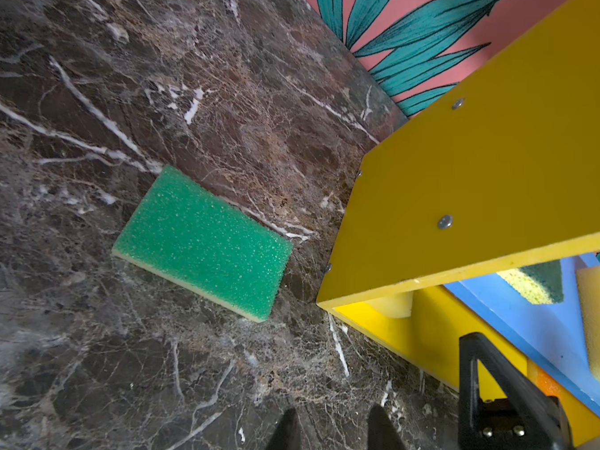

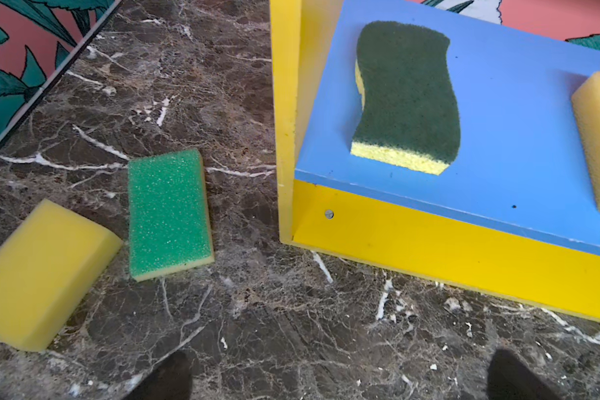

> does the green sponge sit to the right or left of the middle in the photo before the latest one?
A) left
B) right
A)
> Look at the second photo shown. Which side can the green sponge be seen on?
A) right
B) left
A)
